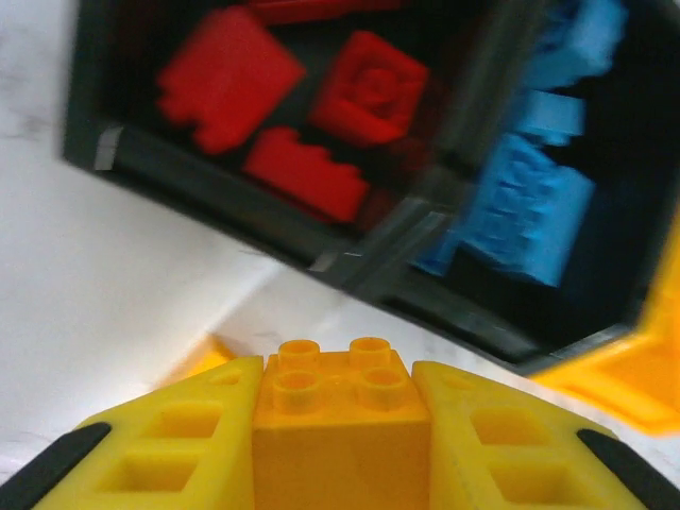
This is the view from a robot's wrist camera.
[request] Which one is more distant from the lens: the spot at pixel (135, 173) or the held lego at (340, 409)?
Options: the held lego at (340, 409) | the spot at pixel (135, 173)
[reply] the spot at pixel (135, 173)
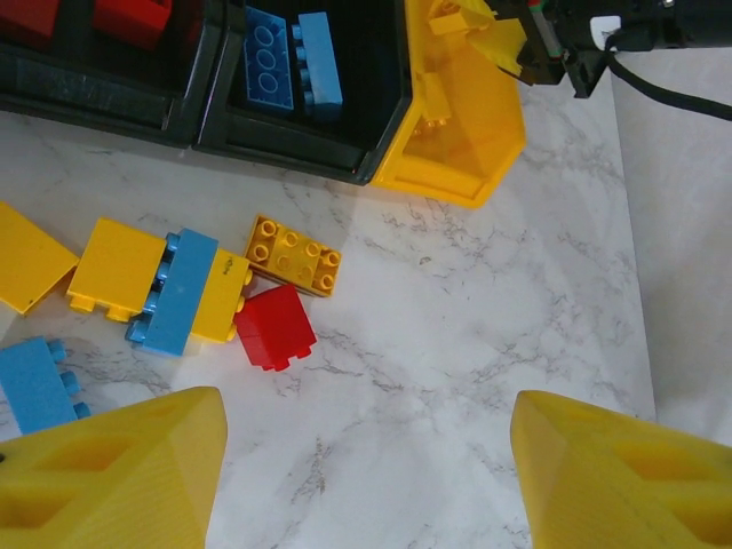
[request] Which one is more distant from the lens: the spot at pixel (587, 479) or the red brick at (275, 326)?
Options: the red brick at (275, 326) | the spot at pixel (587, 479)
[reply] the red brick at (275, 326)
